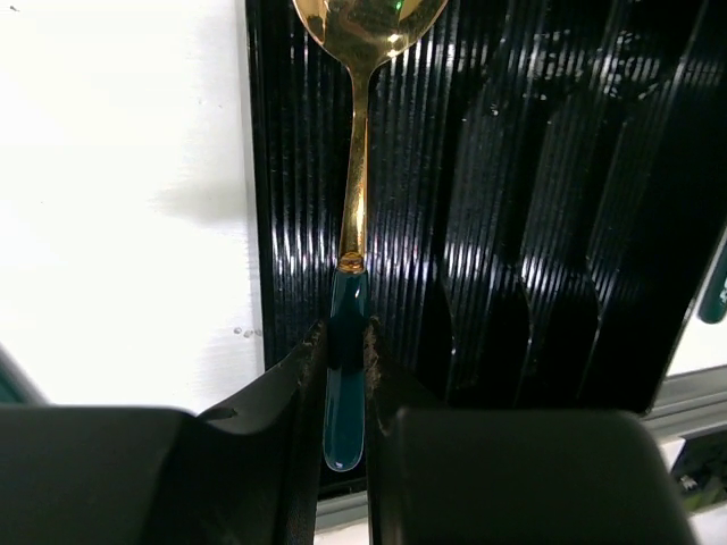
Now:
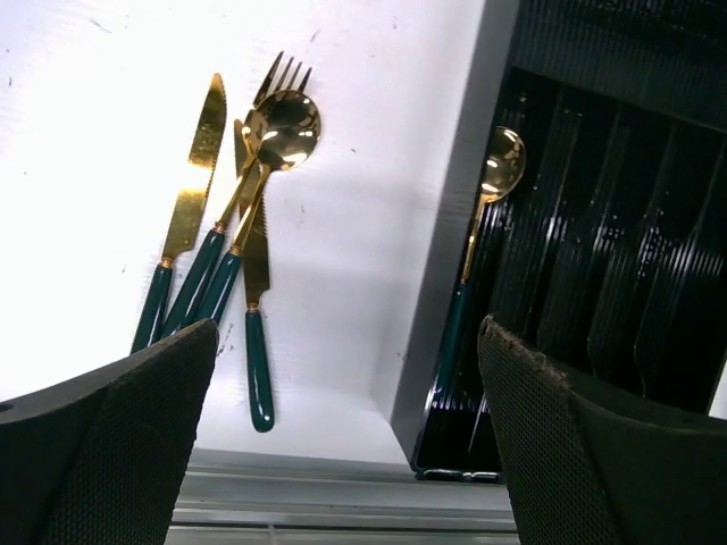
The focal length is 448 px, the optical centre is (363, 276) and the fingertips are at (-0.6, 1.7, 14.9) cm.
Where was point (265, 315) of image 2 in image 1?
out of view
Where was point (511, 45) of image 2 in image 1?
out of view
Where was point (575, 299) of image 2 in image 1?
[499, 198]
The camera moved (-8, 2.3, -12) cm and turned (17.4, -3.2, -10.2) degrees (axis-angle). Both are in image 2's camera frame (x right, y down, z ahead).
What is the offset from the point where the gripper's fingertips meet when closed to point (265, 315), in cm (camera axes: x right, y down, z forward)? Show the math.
In image 1: out of view, so can't triangulate
Estimated depth ~ 28.8 cm
Right of the camera = (x - centre x) * depth / focal length = (265 - 363) * 28.8 / 448 = -6.3 cm
Down from the camera = (y - centre y) * depth / focal length = (315 - 276) * 28.8 / 448 = 2.5 cm
Offset = (right, down, depth) - fingertips = (-6.3, 2.5, 28.8) - (-0.6, 1.7, 14.9) = (-5.7, 0.8, 13.9) cm
Between the fingers? no
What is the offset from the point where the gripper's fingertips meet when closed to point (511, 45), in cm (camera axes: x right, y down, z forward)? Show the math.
In image 1: out of view, so can't triangulate
Estimated depth ~ 24.0 cm
Right of the camera = (x - centre x) * depth / focal length = (511 - 363) * 24.0 / 448 = 7.9 cm
Down from the camera = (y - centre y) * depth / focal length = (45 - 276) * 24.0 / 448 = -12.4 cm
Offset = (right, down, depth) - fingertips = (7.9, -12.4, 24.0) - (-0.6, 1.7, 14.9) = (8.5, -14.1, 9.1) cm
Between the fingers? no
